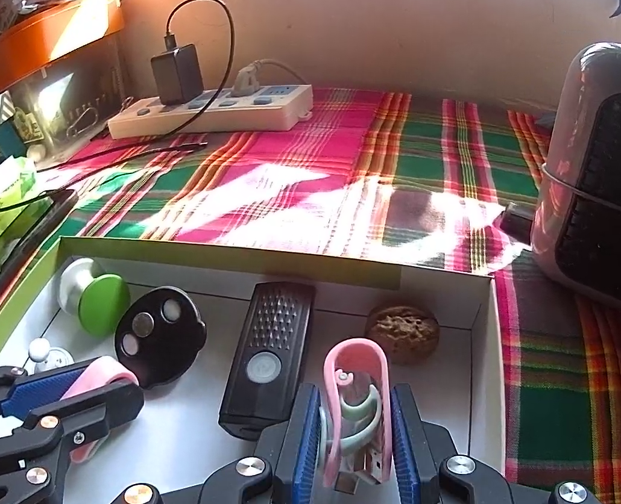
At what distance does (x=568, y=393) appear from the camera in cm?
12.5

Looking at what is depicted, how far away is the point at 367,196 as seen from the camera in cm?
24.4

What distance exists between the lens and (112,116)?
1.676 feet

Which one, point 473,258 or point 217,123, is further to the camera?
point 217,123

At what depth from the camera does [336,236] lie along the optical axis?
21.5 centimetres

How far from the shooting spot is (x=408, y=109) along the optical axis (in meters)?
0.367

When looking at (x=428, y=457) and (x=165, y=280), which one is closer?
(x=428, y=457)

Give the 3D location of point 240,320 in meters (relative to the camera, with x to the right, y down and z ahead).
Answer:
(-0.034, 0.032, 0.174)

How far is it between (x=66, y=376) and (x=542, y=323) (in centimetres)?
22.4

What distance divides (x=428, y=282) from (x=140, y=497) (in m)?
0.126

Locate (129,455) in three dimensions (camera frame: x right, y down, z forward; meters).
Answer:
(-0.080, 0.082, 0.127)

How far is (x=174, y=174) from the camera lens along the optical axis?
305mm

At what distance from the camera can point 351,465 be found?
0.334 ft

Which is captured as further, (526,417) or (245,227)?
(245,227)

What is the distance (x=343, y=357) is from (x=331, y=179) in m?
0.172

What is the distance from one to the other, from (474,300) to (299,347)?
2.93 inches

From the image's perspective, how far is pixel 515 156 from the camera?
0.934ft
